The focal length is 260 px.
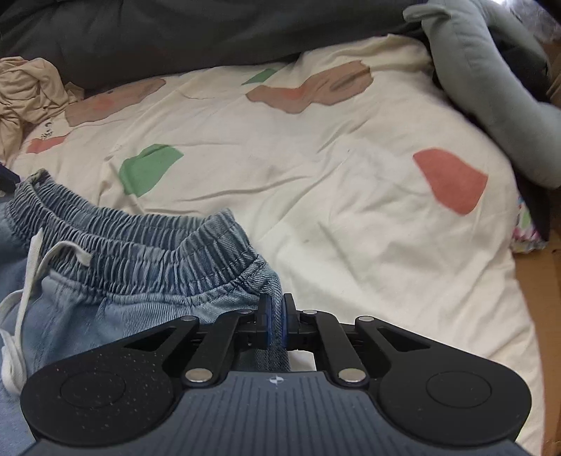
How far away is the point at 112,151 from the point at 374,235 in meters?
0.276

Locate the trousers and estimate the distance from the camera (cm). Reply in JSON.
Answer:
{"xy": [140, 270], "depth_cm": 14.9}

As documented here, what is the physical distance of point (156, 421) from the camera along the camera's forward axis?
0.039 meters

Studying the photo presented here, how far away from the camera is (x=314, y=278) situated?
18.7cm

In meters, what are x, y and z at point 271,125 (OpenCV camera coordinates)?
(-0.005, -0.117, 0.259)

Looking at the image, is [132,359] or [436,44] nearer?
[132,359]

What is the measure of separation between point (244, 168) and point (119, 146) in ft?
0.496

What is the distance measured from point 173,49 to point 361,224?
0.377m

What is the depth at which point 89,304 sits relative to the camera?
0.140 metres

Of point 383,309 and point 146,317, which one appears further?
point 383,309

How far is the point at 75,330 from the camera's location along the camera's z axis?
0.429 feet

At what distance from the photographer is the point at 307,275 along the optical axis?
7.40 inches

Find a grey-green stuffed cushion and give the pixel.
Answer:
(491, 87)

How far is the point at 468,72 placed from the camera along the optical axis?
0.173m

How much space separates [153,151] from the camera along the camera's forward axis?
0.768 ft

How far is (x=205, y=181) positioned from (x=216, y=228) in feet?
0.306

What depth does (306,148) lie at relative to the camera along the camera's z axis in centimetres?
23.9

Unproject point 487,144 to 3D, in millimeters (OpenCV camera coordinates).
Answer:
(217, -95, 191)

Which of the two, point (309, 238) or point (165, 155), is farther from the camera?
point (165, 155)
